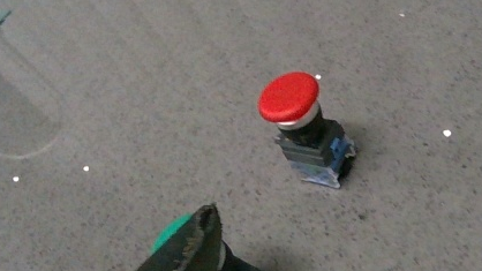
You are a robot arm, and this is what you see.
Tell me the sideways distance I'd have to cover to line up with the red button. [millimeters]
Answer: 21 mm left
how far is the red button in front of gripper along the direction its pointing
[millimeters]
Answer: ~156 mm
